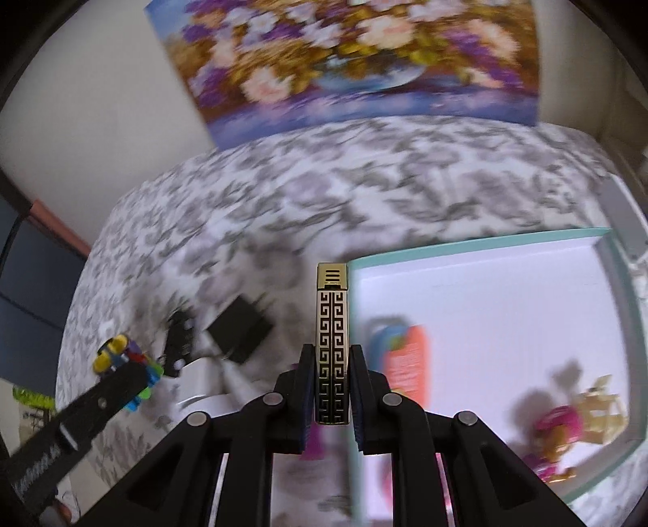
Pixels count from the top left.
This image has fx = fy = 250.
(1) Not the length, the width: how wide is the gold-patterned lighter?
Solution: About 0.6 in.
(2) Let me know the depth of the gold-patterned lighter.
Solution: Around 4.2 in.
